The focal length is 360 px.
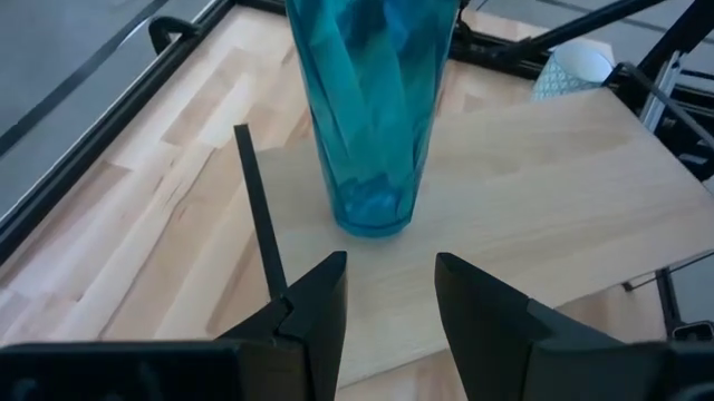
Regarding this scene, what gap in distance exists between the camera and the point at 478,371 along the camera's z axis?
0.077 metres

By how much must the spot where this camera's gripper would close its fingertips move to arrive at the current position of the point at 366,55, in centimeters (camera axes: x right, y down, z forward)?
(-0.7, -8.6, 5.2)

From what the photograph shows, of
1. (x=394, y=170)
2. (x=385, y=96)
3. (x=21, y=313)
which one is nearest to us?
(x=385, y=96)

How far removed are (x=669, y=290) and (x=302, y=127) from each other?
0.523m

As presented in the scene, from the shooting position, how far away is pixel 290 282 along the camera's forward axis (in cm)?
24.9

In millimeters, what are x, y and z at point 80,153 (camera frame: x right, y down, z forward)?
(-349, -65, 447)

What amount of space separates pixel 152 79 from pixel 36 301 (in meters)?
0.331

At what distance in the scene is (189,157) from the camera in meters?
0.475

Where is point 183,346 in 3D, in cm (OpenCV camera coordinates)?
(-1.7, 1.4, 3.5)

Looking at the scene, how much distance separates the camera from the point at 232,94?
54.4 centimetres

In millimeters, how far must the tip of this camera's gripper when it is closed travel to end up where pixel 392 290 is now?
151

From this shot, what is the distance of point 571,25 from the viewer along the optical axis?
22.13 inches

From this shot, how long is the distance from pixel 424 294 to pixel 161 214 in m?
0.335

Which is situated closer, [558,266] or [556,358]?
[556,358]

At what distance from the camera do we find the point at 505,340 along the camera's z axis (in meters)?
0.065

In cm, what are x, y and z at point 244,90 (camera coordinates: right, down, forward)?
(-17.6, -17.5, 55.1)

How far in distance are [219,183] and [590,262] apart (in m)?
0.409

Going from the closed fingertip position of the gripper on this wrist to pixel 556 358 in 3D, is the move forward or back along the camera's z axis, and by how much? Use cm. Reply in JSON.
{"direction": "back", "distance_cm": 5.8}

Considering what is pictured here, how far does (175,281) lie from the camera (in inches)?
15.32

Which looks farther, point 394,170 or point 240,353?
point 394,170

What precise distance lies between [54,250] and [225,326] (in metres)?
0.212

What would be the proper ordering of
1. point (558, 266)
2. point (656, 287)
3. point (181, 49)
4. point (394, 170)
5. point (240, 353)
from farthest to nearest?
point (181, 49), point (656, 287), point (558, 266), point (394, 170), point (240, 353)

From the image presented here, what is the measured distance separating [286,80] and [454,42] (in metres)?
0.309

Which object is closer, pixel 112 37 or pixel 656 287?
pixel 656 287

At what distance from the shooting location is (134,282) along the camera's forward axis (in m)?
0.383

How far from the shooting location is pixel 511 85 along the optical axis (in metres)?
0.624

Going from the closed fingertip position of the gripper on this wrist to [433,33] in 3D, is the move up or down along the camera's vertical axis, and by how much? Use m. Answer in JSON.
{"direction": "up", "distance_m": 0.096}
